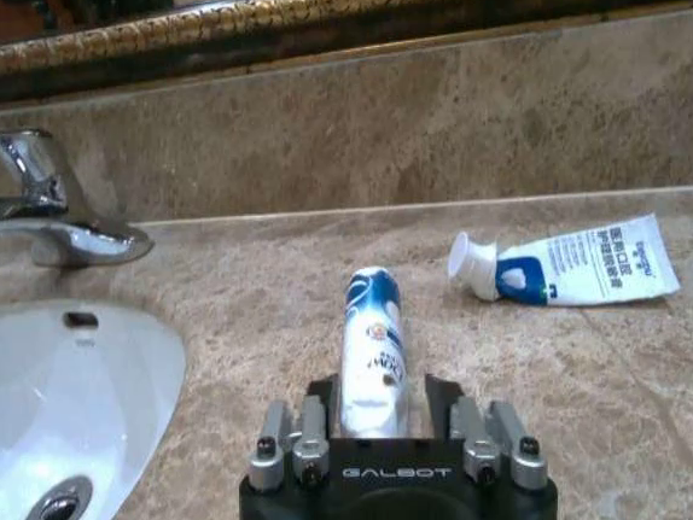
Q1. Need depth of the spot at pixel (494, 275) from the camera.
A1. It's about 28.0 cm away.

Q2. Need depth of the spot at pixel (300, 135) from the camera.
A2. It's about 44.0 cm away.

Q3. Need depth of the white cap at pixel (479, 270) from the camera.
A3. It's about 28.1 cm away.

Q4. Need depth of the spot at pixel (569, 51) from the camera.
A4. It's about 35.6 cm away.

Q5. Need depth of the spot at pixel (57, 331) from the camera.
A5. It's about 44.8 cm away.

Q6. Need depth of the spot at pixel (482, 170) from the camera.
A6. It's about 40.9 cm away.

